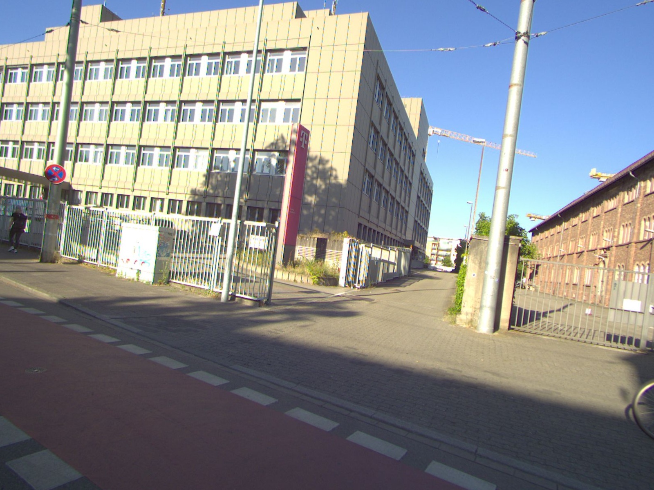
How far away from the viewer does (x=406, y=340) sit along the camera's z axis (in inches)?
319

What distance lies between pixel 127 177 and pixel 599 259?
50.4 metres

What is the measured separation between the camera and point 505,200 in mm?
10111

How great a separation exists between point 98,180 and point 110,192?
2207mm

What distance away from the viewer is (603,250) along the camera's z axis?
4148 cm

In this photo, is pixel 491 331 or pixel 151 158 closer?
pixel 491 331

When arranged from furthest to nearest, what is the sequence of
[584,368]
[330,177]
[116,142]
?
[116,142] > [330,177] > [584,368]

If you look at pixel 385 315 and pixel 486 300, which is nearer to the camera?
pixel 486 300

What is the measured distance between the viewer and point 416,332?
9.10 meters

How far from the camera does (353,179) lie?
36836mm

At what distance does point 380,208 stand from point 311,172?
14198 mm

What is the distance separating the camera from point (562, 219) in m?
61.1

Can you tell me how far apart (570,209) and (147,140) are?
55324 millimetres

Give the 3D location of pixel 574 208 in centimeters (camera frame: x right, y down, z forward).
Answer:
(3318, -476, 5517)

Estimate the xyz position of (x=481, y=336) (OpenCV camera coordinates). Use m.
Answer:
(3.66, 2.09, 9.62)

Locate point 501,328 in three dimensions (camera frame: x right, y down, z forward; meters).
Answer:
(4.59, 2.12, 10.68)

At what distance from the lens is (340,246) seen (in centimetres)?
1959

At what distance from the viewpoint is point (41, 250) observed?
14996 millimetres

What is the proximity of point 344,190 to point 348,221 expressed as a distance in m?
2.94

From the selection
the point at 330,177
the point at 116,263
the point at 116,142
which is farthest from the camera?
the point at 116,142

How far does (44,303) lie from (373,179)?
127 feet

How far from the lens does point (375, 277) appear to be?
20121mm

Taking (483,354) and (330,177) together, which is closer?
(483,354)
